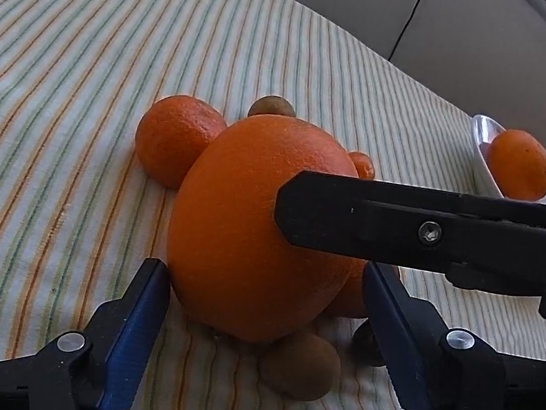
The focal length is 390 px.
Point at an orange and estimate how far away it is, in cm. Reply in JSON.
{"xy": [238, 278], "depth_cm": 10.0}
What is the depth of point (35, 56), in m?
0.159
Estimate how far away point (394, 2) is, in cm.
50.6
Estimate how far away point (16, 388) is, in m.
0.057
